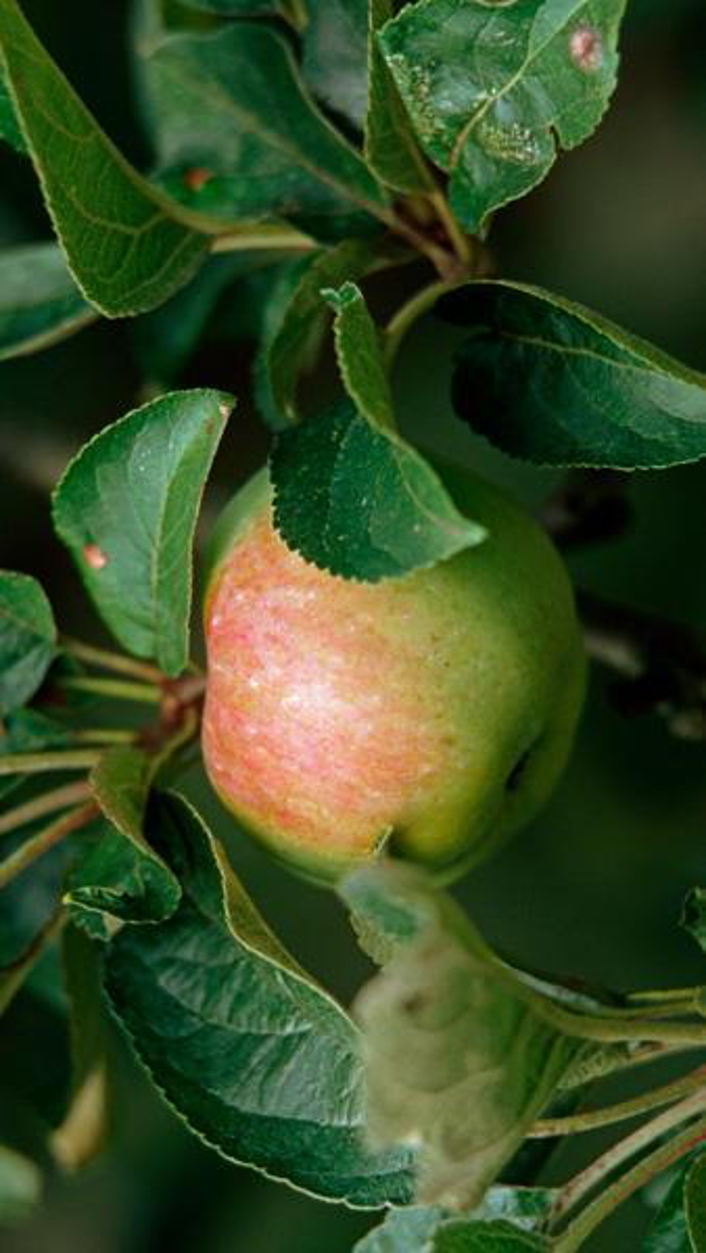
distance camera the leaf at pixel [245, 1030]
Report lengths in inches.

Approximately 20.0 inches.

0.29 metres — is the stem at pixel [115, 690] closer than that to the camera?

No

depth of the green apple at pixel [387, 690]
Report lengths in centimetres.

I'd estimate 48.4 centimetres.

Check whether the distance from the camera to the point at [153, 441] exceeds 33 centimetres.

Yes

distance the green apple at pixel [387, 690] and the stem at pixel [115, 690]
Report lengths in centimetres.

Somewhere around 8.3 centimetres.

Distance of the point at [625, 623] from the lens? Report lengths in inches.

Roughly 23.8 inches.

